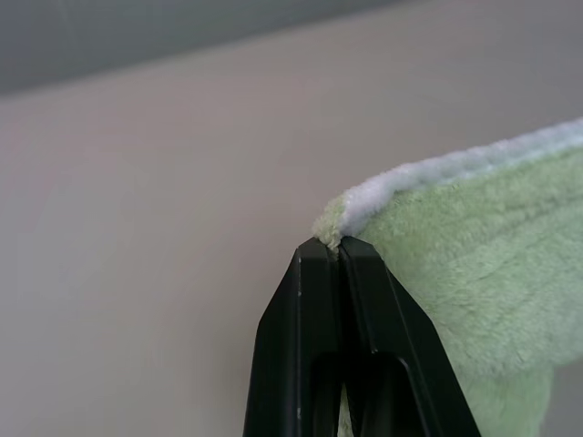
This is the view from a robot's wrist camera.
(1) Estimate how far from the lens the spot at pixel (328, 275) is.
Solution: 74 mm
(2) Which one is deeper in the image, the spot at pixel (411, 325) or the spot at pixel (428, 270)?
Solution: the spot at pixel (428, 270)
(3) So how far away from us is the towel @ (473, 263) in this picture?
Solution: 100 mm
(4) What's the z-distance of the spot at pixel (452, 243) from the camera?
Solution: 99 mm
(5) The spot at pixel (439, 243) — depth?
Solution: 98 mm
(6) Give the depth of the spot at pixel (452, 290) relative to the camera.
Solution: 98 mm
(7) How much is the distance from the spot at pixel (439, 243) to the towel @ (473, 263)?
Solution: 12 mm
